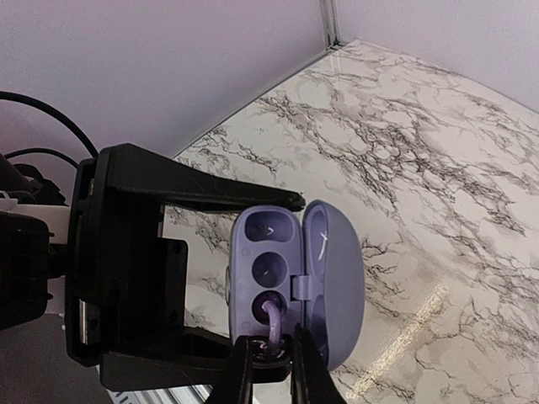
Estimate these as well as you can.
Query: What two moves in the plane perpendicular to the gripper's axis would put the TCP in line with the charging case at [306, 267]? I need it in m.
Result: right: 0.016 meters, up: 0.017 meters
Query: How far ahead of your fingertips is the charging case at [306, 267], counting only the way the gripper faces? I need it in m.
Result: 0.025 meters
